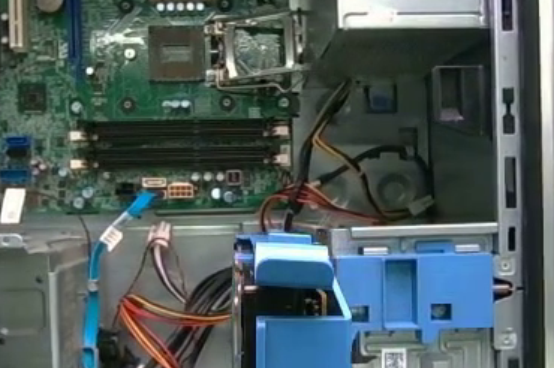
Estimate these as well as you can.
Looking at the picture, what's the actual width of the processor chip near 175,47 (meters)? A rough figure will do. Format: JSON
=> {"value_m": 0.04}
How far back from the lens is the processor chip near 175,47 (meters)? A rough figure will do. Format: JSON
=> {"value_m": 0.45}
